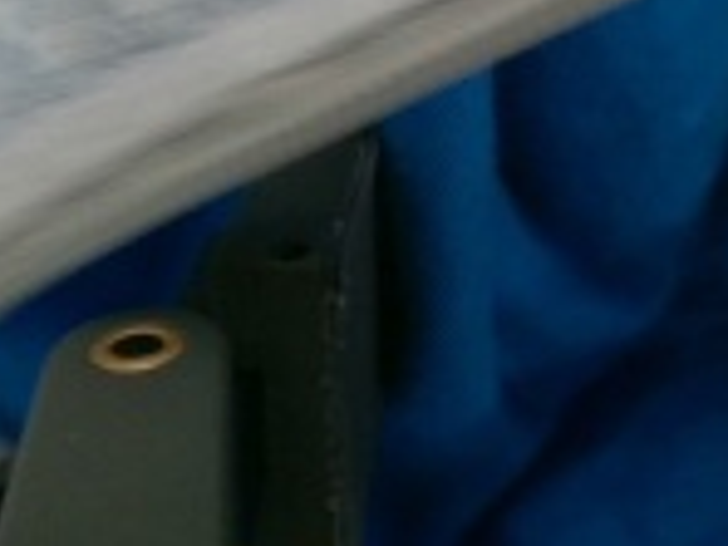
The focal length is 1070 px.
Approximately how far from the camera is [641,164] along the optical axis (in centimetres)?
10.2

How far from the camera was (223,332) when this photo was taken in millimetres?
75

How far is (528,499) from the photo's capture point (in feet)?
0.338

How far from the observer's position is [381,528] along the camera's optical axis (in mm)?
101

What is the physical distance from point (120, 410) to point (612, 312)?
0.058 meters

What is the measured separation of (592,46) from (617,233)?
0.019 meters

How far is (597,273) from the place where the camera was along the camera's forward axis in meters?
0.108

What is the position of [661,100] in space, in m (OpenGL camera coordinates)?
(0.030, 0.017, -0.104)

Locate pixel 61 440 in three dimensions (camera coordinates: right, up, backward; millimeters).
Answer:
(-17, -9, -65)

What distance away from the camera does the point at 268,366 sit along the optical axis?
0.256 feet

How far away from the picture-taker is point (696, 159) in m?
0.103

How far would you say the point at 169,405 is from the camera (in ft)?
0.222

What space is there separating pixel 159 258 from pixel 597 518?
0.049m

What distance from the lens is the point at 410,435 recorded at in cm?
10.0

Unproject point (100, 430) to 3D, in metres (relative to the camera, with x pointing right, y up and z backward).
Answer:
(-0.015, -0.009, -0.066)

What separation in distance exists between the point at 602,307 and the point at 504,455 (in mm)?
18

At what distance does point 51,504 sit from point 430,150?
0.155ft
